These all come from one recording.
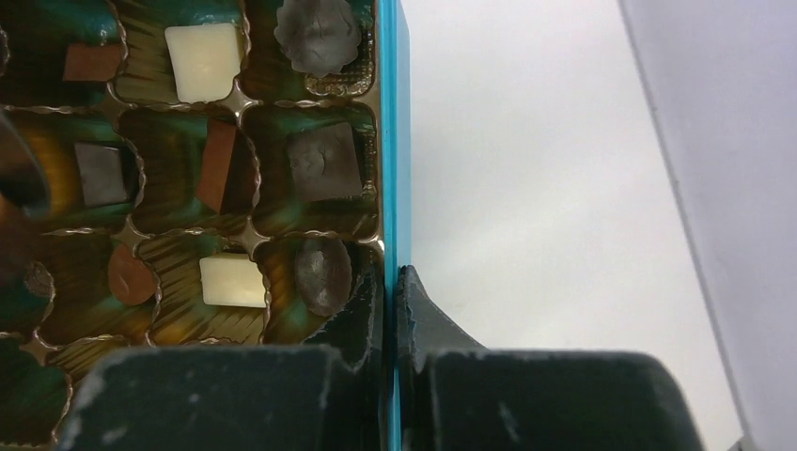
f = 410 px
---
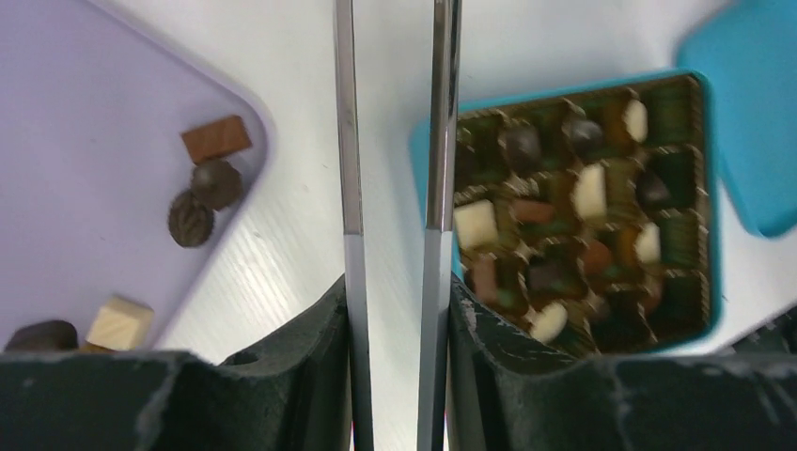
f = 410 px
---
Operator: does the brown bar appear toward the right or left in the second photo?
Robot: Left
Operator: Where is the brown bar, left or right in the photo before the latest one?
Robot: Left
